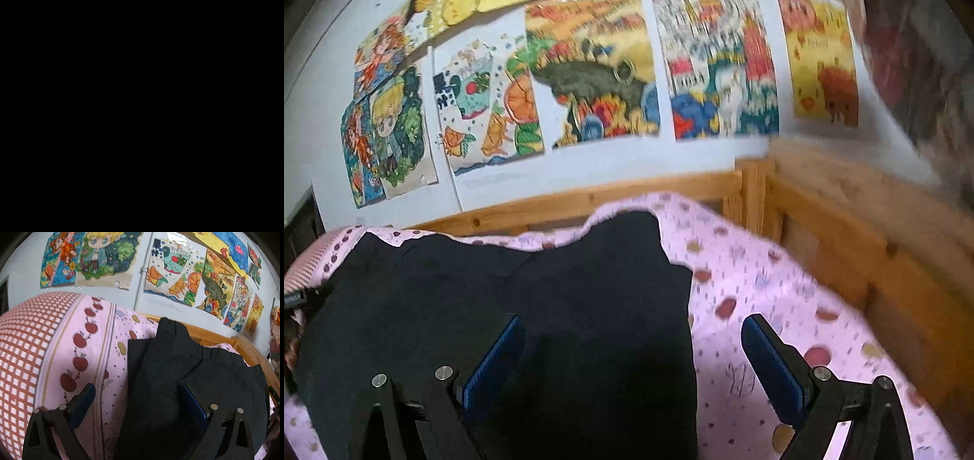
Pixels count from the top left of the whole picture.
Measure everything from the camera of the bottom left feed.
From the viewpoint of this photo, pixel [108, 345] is 0.13 meters away.
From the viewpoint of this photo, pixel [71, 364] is 0.09 meters away.
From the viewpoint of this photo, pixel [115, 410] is 0.10 meters away.
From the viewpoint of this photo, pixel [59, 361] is 0.08 meters away.
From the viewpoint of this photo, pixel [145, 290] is 0.40 meters away.
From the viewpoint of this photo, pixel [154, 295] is 0.42 meters away.
